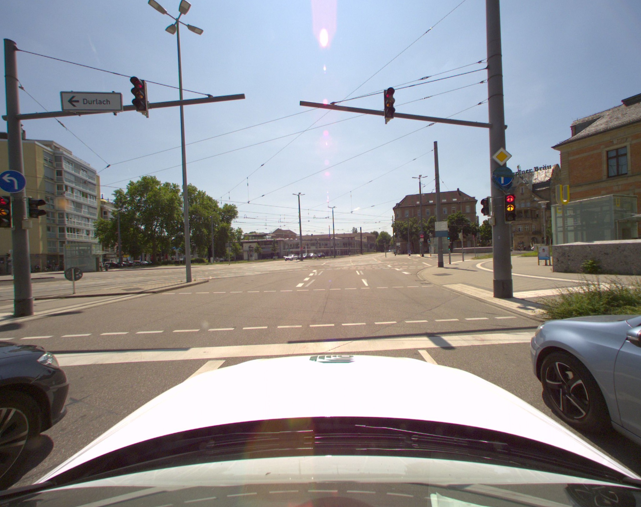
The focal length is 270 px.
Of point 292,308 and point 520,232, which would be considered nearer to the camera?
point 292,308

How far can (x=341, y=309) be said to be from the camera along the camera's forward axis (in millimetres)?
7445

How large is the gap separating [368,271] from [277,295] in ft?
39.7

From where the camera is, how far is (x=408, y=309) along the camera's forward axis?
7229 millimetres

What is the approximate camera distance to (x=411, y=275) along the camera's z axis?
16.8 m

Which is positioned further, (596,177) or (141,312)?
(596,177)

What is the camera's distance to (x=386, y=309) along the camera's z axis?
7.16 metres

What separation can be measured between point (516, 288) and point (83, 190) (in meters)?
78.6

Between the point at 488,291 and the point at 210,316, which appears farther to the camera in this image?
the point at 488,291

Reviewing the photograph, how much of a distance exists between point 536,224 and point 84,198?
11642cm

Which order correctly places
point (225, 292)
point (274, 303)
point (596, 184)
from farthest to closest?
1. point (596, 184)
2. point (225, 292)
3. point (274, 303)

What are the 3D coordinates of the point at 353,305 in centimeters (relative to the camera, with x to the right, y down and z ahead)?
(97, 149, 778)

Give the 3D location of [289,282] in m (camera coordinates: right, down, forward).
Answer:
(-1.70, 1.59, 15.07)

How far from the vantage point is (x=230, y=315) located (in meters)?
6.94

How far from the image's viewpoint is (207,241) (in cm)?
7021

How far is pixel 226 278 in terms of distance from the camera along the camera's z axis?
58.7ft

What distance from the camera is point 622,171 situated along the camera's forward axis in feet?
84.7

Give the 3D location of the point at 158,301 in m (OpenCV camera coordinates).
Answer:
(-5.60, 1.64, 9.51)

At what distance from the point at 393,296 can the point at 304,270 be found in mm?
13780

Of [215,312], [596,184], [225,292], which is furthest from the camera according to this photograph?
[596,184]

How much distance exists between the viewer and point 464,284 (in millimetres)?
11689

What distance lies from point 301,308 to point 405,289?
5.26 metres

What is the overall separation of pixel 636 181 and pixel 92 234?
7777 cm
